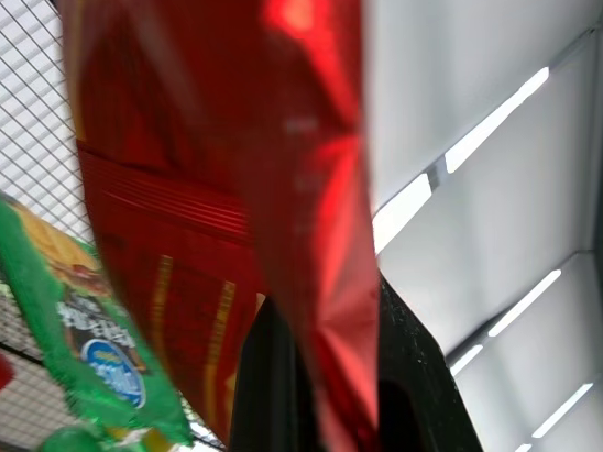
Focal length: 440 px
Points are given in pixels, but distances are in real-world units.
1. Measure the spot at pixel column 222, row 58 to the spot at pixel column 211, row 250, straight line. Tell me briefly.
It comes to 44 millimetres.
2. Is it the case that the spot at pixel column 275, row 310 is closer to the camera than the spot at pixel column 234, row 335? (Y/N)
Y
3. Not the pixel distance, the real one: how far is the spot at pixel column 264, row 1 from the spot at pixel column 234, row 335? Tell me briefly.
79 millimetres
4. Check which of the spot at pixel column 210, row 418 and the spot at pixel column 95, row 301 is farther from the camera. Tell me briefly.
The spot at pixel column 95, row 301 sits farther back.
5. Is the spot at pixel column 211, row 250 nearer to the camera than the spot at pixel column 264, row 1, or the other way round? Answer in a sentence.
The spot at pixel column 264, row 1 is nearer the lens.
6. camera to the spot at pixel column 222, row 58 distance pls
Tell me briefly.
I'd estimate 88 millimetres.
